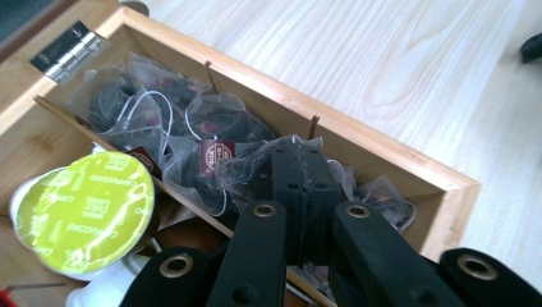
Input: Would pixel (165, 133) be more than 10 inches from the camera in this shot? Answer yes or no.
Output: No.
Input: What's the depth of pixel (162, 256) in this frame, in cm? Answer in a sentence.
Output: Looking through the camera, pixel (162, 256) is about 6.1 centimeters away.
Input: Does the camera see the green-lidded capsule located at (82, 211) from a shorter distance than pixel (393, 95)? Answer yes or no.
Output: Yes.
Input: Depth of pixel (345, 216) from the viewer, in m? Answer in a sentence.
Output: In this image, the depth of pixel (345, 216) is roughly 0.072 meters.
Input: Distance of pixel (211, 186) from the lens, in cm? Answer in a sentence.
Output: The distance from the camera to pixel (211, 186) is 14.1 centimeters.
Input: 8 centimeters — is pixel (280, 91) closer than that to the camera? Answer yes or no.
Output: No.
